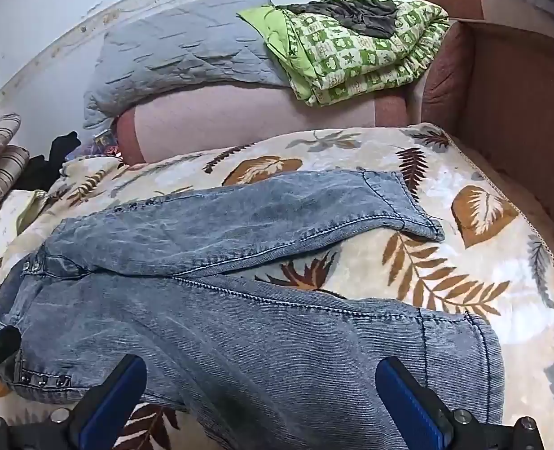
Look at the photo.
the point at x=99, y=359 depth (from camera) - 19.6 cm.
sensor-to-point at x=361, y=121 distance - 63.4 cm.
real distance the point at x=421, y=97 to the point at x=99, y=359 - 81.6 cm.
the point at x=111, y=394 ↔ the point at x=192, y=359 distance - 13.2 cm.
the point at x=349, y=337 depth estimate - 19.8 cm.
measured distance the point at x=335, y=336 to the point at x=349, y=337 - 1.1 cm.
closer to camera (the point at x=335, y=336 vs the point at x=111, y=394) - The point at x=111, y=394.
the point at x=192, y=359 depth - 18.8 cm.
